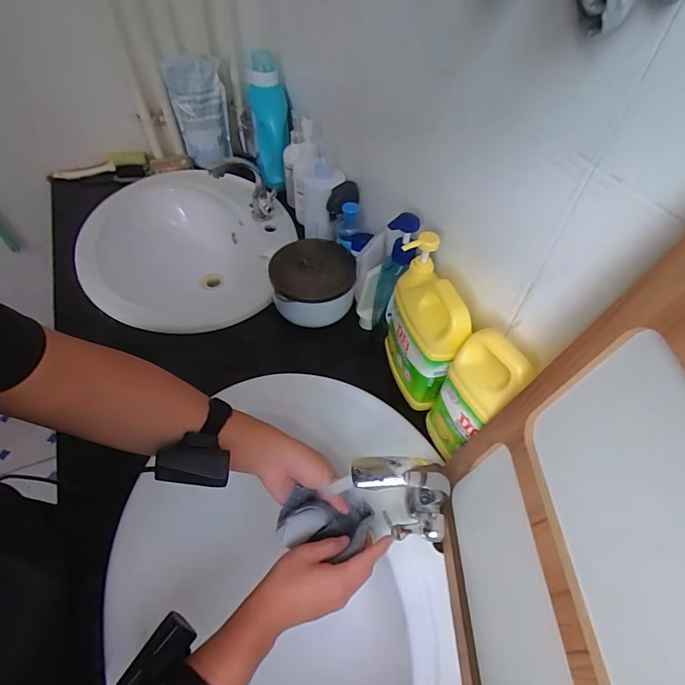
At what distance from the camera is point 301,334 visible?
2.557 ft

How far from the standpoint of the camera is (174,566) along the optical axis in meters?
0.616

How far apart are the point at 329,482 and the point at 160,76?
107.4cm

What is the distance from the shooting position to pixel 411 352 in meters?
0.591

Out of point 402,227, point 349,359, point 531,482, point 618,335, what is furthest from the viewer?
point 349,359

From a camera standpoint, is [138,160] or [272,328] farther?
[138,160]

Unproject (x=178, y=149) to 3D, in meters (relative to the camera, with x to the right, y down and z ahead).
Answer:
(-0.463, -0.544, 1.159)

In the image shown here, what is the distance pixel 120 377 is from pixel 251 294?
26.06 inches

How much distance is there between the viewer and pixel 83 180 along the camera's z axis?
109.7 cm

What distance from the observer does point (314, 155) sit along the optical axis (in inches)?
34.17

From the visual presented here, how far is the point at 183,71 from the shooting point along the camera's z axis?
1.025m

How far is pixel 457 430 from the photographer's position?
53.9 cm

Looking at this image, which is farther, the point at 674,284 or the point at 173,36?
the point at 173,36

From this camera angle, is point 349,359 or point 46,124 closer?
point 349,359

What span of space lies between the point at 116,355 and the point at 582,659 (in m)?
0.466

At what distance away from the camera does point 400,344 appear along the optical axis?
0.622 m

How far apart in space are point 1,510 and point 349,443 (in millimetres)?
428

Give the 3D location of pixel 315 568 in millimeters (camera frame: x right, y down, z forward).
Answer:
(-28, 236, 430)

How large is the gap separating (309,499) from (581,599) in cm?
30.4

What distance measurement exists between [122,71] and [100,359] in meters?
1.010

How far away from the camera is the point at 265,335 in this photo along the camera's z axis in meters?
0.788

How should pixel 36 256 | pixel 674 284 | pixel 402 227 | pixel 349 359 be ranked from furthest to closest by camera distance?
pixel 36 256 > pixel 349 359 > pixel 402 227 > pixel 674 284

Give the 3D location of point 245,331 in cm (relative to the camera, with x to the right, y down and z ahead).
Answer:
(-18.6, -2.1, 79.1)
